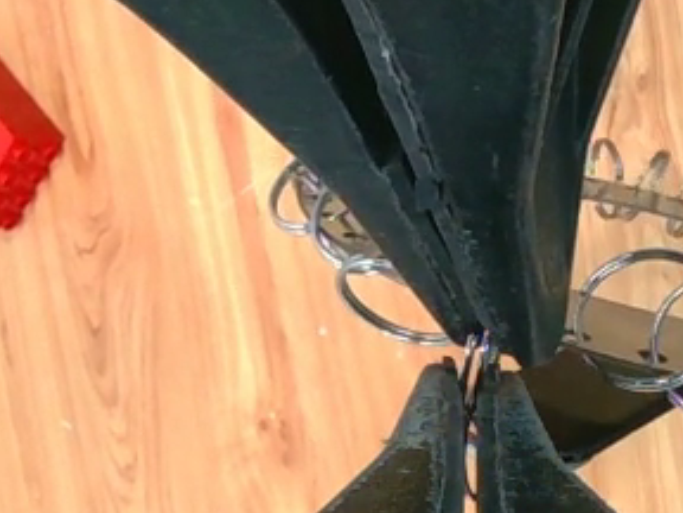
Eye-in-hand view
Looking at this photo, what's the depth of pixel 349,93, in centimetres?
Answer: 9 centimetres
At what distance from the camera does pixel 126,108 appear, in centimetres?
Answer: 51 centimetres
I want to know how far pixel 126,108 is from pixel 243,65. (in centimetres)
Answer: 43 centimetres
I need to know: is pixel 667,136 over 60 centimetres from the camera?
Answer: No
